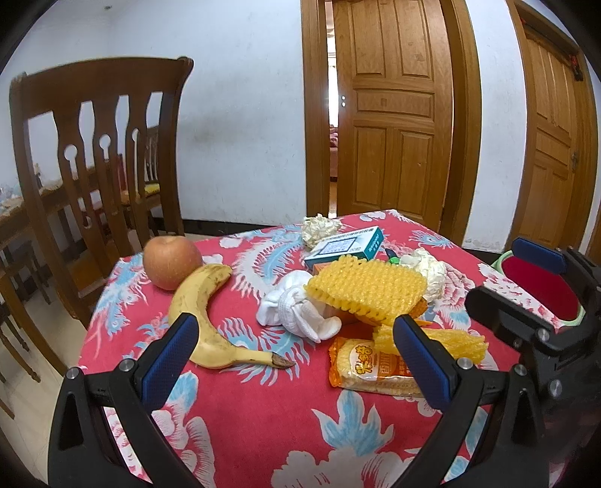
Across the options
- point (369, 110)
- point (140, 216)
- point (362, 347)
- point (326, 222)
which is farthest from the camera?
point (369, 110)

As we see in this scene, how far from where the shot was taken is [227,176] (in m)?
1.400

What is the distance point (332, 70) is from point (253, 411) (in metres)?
1.879

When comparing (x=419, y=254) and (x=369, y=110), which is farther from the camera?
(x=369, y=110)

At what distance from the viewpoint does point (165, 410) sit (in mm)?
124

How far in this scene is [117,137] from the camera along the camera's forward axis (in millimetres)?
293

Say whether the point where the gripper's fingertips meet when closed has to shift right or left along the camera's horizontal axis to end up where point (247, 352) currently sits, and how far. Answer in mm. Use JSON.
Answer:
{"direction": "left", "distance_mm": 39}

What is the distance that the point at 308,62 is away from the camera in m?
0.924

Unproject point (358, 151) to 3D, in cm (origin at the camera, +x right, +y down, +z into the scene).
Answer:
(42.3, -67.5, 146.6)

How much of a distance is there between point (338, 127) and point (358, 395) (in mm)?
1656

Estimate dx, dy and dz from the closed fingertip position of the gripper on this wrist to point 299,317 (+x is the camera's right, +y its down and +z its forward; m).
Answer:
(0.002, 0.019, 0.041)

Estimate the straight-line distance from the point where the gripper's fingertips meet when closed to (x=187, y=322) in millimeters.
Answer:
62

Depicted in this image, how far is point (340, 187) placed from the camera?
1.661m

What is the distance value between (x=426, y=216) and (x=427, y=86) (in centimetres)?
87.4

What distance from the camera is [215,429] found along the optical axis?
117 millimetres

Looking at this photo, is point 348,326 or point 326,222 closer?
point 348,326

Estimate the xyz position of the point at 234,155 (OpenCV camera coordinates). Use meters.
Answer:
(-0.392, -0.573, 1.316)

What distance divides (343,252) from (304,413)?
16.3cm

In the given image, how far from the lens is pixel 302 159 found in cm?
122.1

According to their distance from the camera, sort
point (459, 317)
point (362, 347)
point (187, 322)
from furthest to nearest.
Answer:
point (459, 317)
point (362, 347)
point (187, 322)

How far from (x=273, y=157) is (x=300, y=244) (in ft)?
3.448

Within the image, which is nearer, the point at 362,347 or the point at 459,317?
the point at 362,347

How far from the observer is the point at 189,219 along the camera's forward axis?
5.408ft

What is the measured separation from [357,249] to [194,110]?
152.6 centimetres

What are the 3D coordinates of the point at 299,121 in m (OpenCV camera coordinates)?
(0.014, -0.684, 1.117)

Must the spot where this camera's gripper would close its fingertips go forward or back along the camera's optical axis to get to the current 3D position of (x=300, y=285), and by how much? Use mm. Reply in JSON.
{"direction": "forward", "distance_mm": 65}

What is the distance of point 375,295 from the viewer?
147 mm
